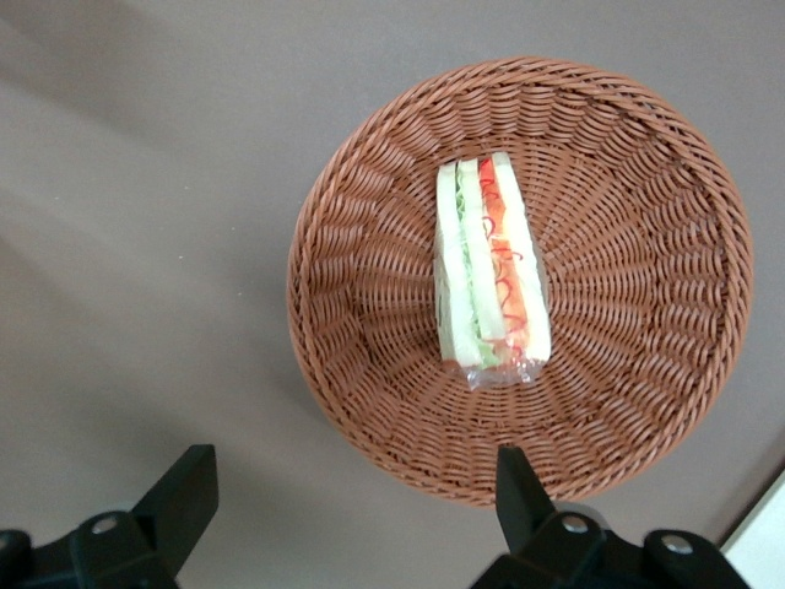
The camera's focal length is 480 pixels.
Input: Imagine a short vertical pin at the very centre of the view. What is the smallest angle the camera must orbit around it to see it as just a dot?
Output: 10 deg
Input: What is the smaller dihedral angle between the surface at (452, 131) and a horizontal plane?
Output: 60 deg
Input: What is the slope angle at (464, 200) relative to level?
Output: 46 deg
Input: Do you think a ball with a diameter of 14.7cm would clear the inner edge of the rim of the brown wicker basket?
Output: yes
